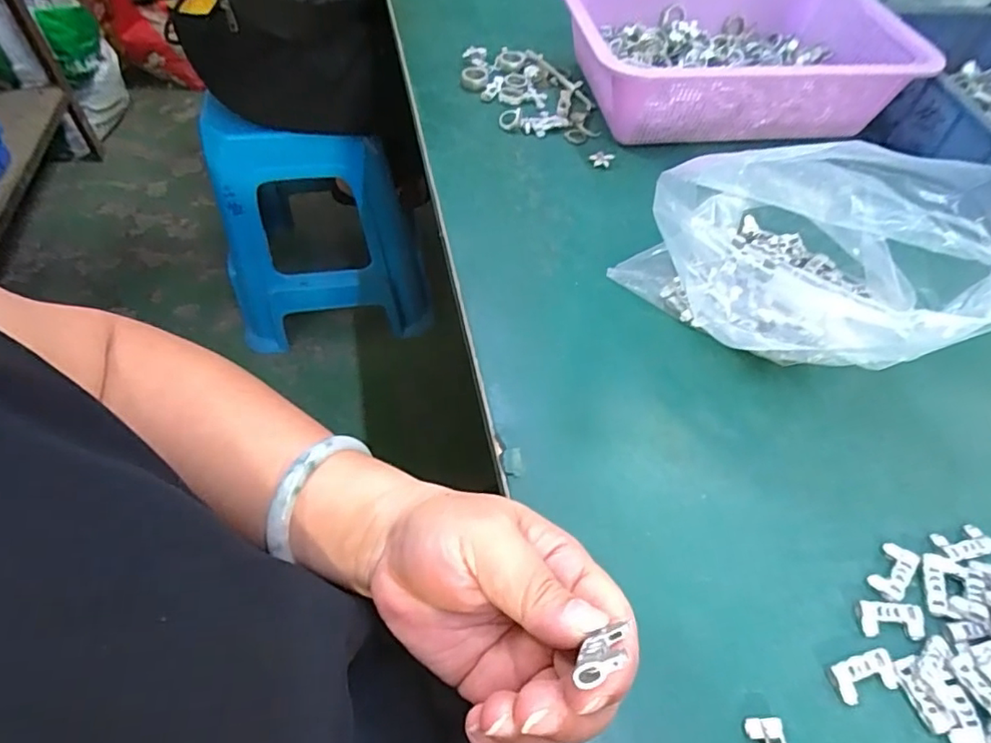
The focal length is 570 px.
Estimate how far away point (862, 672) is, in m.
0.263
